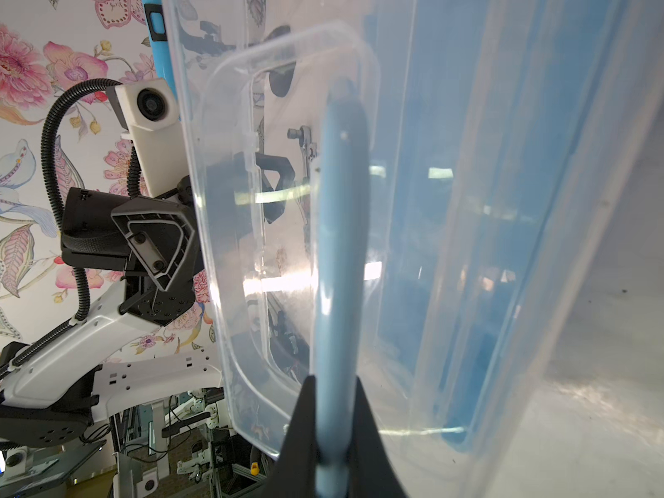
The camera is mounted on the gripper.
(1) What is the true 3D distance from point (651,171) to point (337,294)? Use a full sentence.
Solution: The actual distance between point (651,171) and point (337,294) is close to 181 mm.
(2) What is the true 3D distance from point (32,150) to point (554,388)? Use a full sentence.
Solution: The actual distance between point (32,150) and point (554,388) is close to 883 mm.
(3) What is the true 3D distance from point (631,263) to point (658,144)? Use a full sentence.
Solution: The actual distance between point (631,263) and point (658,144) is close to 58 mm.
(4) What's the depth of point (11,297) in this frame? Use a full sentence.
Solution: Point (11,297) has a depth from the camera of 605 mm.
